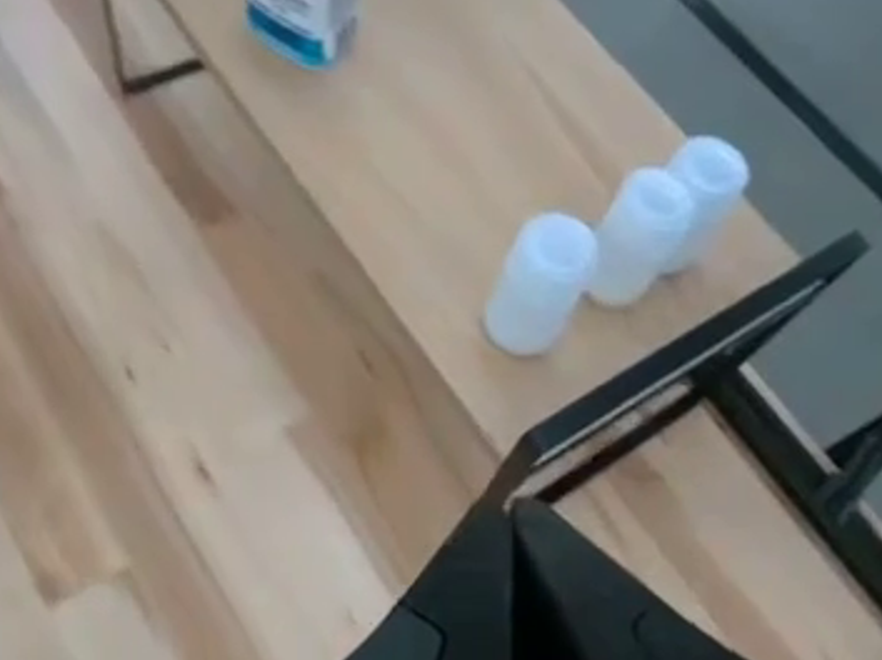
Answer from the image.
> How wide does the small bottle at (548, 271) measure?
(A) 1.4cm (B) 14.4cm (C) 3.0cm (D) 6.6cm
C
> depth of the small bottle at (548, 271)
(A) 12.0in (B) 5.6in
A
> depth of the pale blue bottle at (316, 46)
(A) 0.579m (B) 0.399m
B
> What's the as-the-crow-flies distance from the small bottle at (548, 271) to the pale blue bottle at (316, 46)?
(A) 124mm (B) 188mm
B
